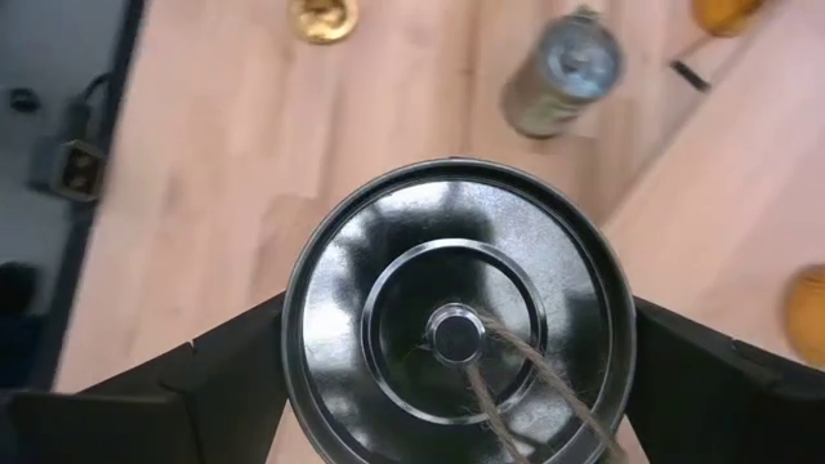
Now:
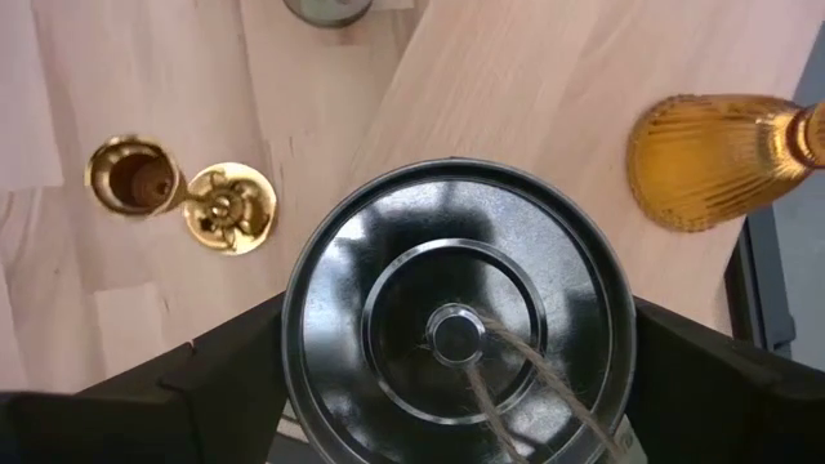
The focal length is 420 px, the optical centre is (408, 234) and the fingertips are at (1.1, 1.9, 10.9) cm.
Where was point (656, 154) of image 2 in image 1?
[807, 304]
